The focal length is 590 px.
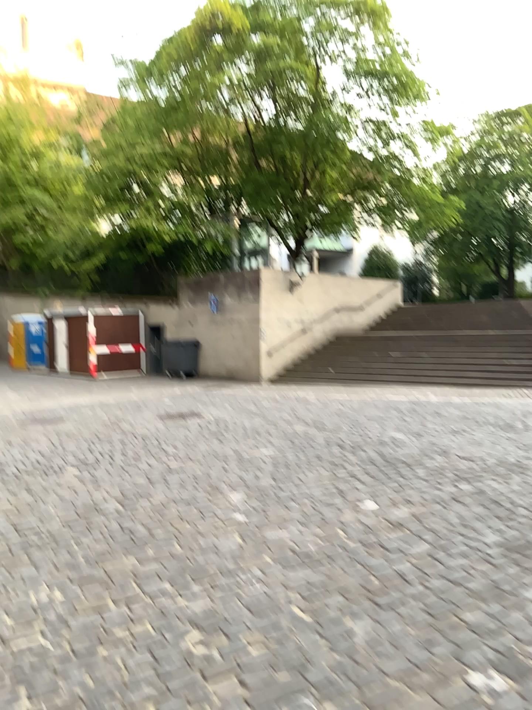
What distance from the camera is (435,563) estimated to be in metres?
3.45

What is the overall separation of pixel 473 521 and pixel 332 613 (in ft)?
5.34

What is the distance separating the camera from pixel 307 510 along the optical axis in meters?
4.49

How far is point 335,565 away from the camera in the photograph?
3.47 meters

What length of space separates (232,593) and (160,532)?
44.7 inches

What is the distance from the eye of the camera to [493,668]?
2420 millimetres

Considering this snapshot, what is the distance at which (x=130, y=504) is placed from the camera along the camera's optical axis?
15.7ft

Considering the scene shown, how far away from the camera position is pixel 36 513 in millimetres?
4684

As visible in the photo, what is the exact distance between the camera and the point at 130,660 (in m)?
2.57

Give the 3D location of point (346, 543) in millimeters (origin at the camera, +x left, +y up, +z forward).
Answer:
(-508, -1222, 3801)

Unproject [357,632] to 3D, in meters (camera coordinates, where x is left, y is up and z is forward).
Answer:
(-0.42, -1.29, 2.74)

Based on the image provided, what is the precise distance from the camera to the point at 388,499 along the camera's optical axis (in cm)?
471

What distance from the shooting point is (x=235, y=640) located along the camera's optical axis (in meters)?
2.69

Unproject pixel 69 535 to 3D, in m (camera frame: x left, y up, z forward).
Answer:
(1.39, -1.28, 4.16)
